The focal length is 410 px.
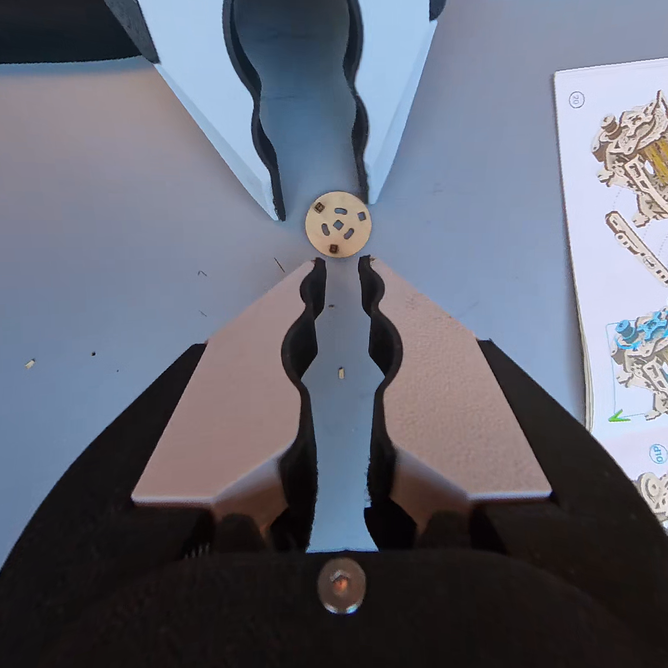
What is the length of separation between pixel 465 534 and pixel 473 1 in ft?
0.605

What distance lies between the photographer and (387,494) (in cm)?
7.8

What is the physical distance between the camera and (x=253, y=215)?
0.161 m

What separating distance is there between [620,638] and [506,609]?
0.040 ft

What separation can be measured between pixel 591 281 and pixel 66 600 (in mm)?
188

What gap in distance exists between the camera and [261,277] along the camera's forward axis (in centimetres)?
16.6

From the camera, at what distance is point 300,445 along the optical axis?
75mm

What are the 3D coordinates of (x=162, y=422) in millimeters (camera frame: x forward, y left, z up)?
(79, 32, -16)

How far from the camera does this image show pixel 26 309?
0.165 m

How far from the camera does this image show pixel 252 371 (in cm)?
8.9

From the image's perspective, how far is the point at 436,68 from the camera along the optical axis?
15.2cm

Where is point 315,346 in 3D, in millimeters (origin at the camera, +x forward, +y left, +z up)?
(112, 5, -3)

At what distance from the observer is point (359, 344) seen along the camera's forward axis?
0.563 feet

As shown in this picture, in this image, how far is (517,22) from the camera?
15.0cm

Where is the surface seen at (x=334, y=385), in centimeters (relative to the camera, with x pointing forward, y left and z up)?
(17.5, 0.0, -2.0)
